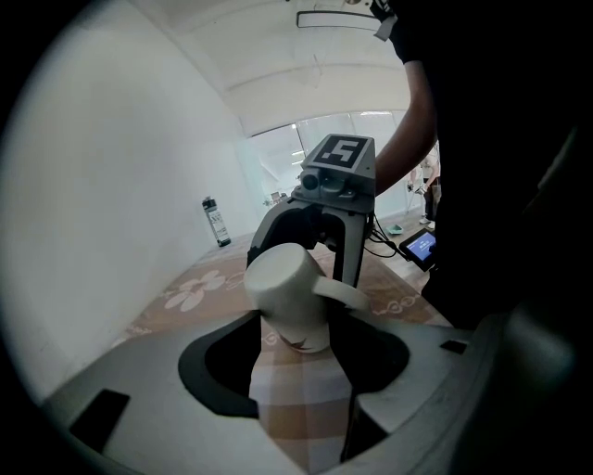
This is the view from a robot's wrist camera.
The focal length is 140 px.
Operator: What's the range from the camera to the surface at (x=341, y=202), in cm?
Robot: The surface at (x=341, y=202) sits about 15.0 centimeters away.
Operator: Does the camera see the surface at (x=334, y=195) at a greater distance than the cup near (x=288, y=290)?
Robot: Yep.
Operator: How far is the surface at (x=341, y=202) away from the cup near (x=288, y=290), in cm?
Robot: They're about 11.2 centimeters apart.
